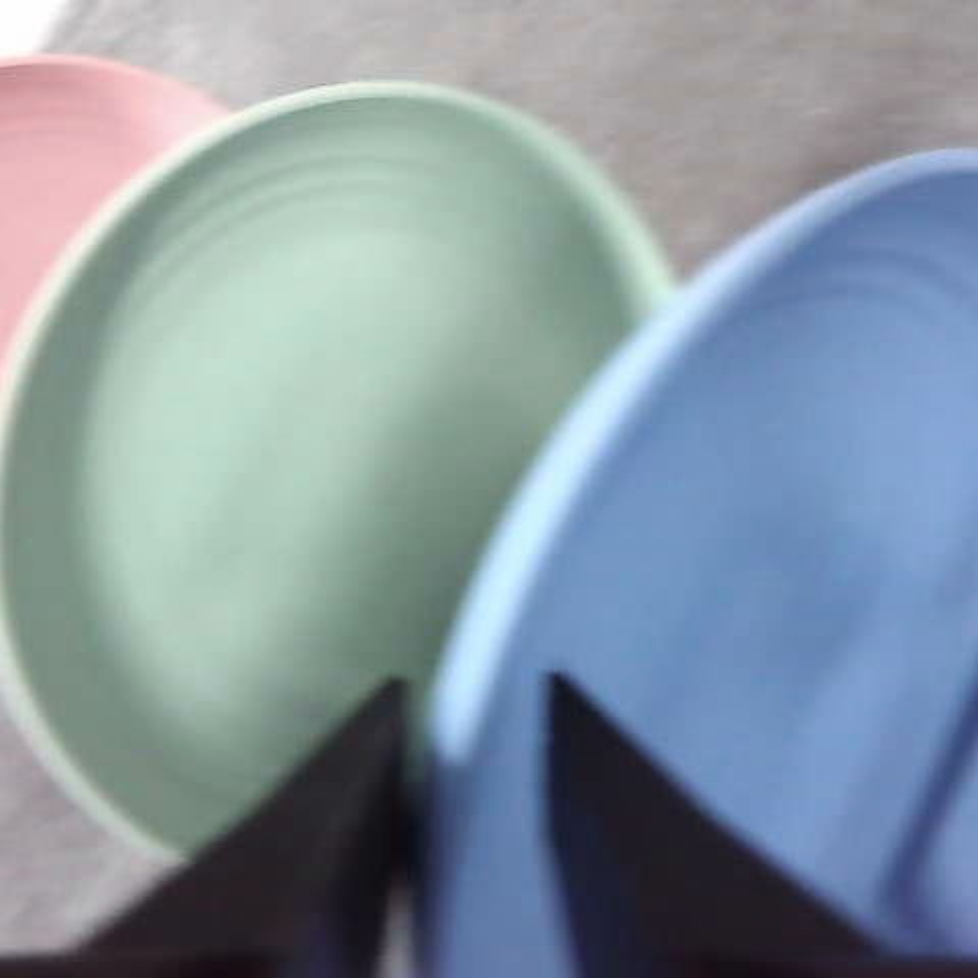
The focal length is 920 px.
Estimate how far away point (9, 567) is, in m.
0.181
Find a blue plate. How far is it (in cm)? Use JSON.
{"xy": [803, 538], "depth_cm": 15.9}
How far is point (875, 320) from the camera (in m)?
0.147
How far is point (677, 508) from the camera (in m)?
0.135
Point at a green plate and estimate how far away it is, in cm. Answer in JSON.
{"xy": [286, 382], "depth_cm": 22.0}
